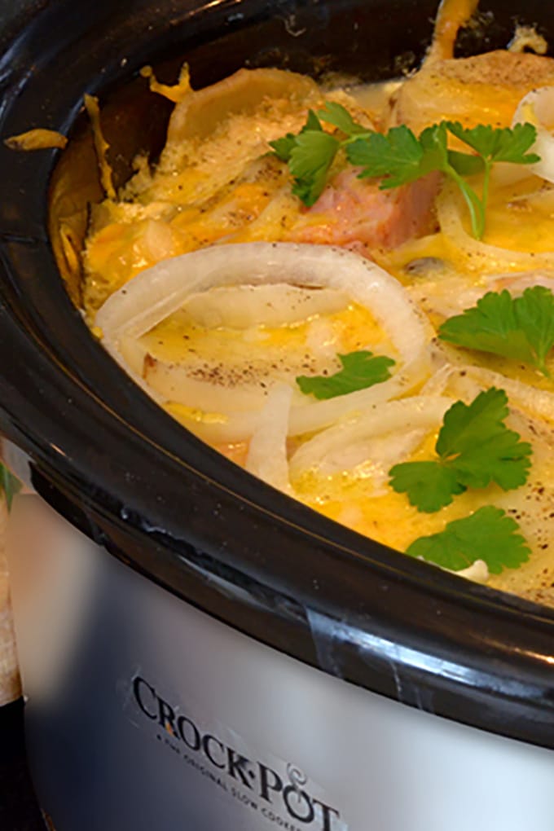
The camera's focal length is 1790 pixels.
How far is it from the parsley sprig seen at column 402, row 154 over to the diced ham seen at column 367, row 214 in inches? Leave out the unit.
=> 0.7
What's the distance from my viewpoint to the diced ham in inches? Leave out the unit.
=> 17.5
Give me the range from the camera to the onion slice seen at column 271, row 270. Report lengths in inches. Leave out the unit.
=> 16.6
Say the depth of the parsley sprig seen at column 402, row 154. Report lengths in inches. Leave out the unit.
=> 17.0
